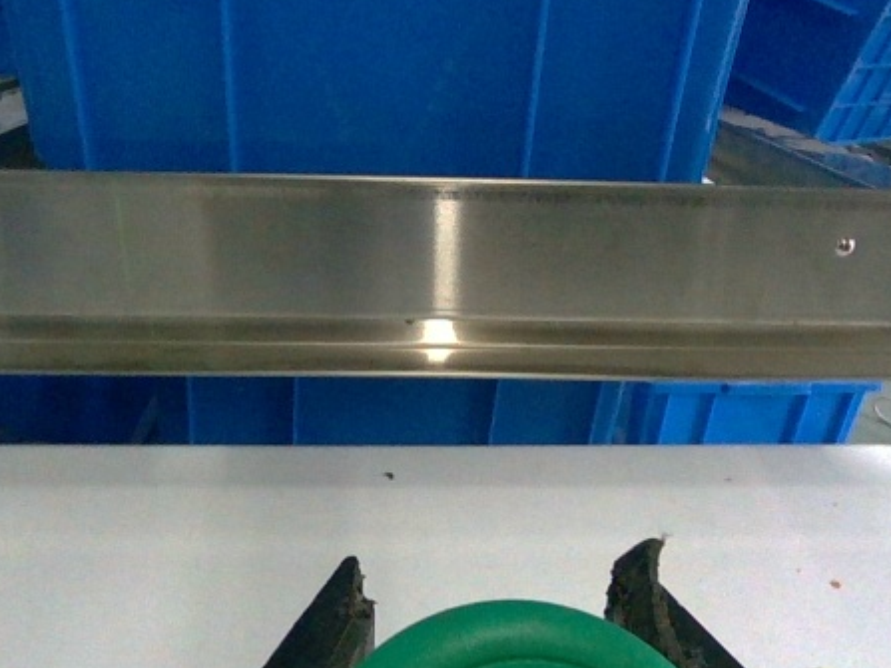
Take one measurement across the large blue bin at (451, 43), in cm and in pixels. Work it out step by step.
Actual size ~ 31.5 cm
Edges: (14, 43), (734, 43)
Size in the image = 734 - 14 = 720 px
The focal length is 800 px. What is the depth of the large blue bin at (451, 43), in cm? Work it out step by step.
Depth = focal length * actual size / size in the image = 800 * 31.5 / 720 = 35.0 cm
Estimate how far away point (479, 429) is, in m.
0.788
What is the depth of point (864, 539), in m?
0.432
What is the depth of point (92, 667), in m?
0.354
